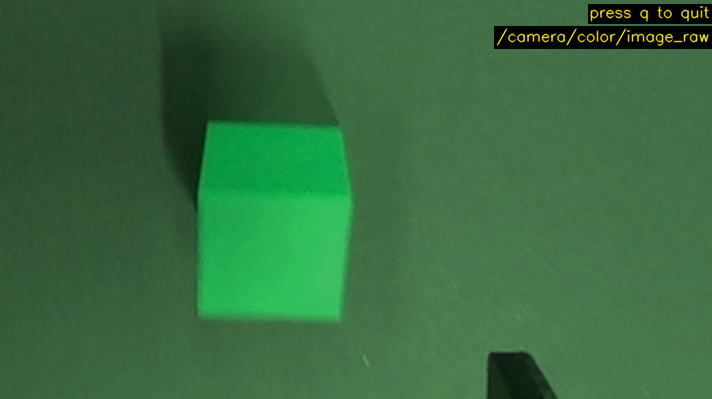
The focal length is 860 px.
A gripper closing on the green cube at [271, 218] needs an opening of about 35 mm.
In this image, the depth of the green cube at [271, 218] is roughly 194 mm.
